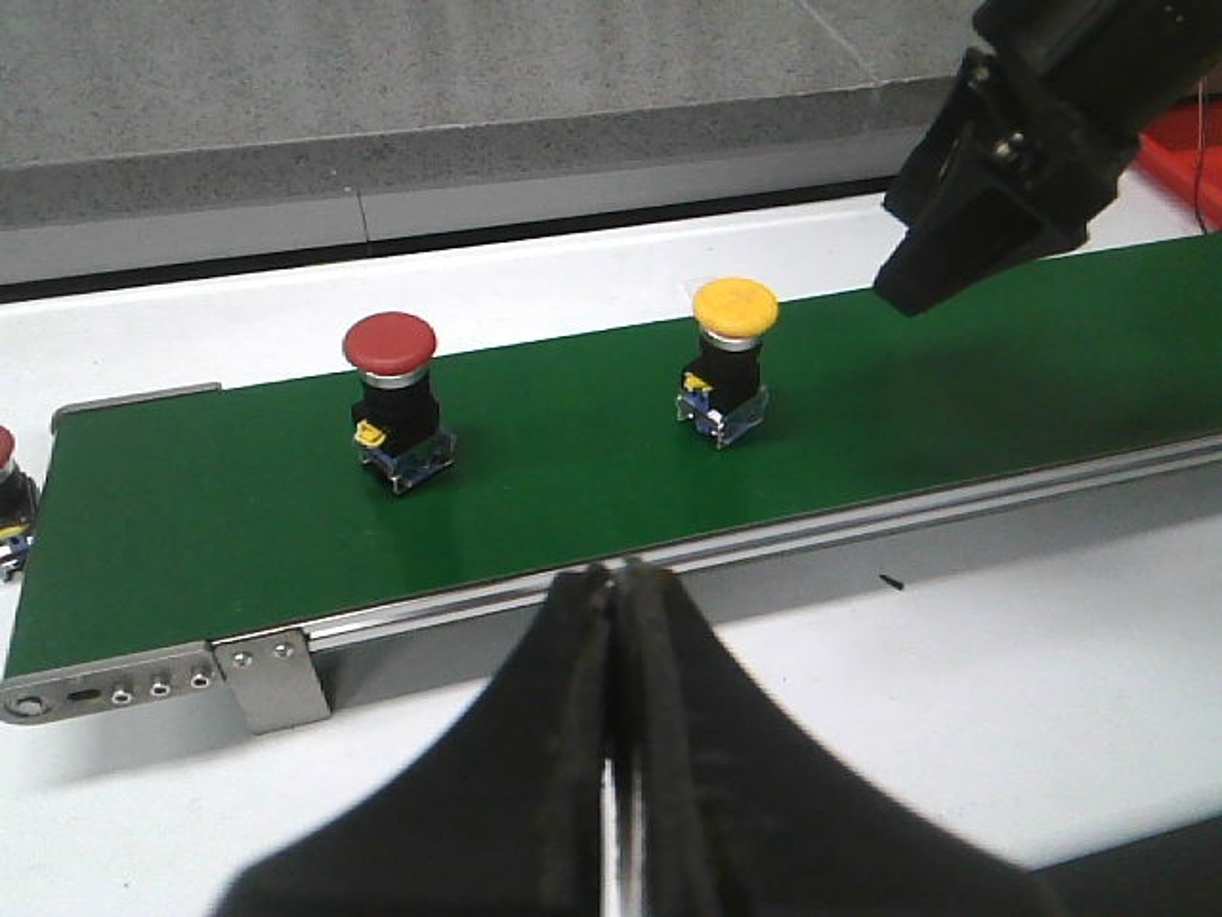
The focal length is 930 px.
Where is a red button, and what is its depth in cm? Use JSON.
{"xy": [388, 342], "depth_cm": 38.1}
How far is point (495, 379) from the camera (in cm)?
48.0
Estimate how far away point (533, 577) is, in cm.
39.5
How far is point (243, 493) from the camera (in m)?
0.421
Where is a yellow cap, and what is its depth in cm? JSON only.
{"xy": [736, 306], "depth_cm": 40.5}
